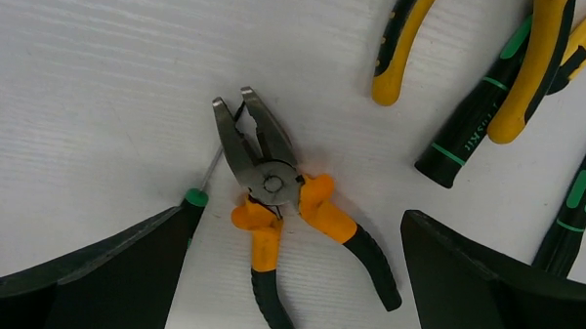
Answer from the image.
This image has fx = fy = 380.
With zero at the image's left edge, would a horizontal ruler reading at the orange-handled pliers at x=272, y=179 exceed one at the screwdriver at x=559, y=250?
no
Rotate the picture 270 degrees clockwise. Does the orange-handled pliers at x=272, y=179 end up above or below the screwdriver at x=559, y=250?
below
